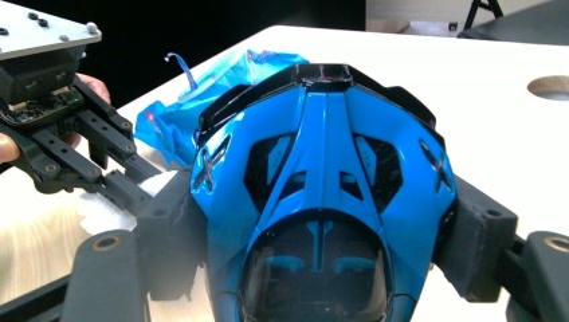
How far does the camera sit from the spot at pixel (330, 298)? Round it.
7 cm
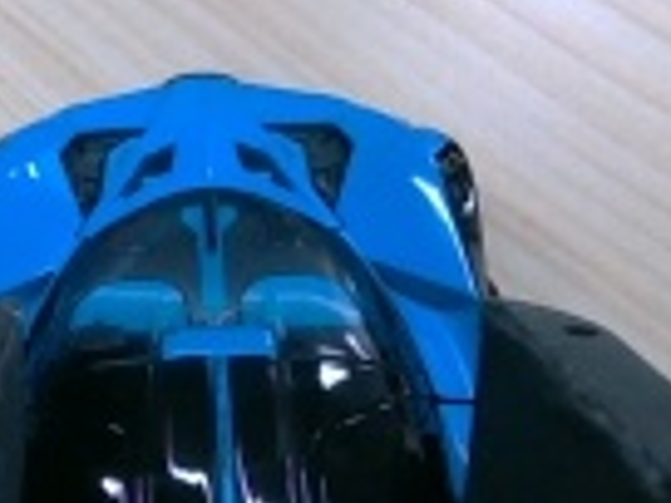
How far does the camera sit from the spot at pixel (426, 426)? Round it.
10 cm
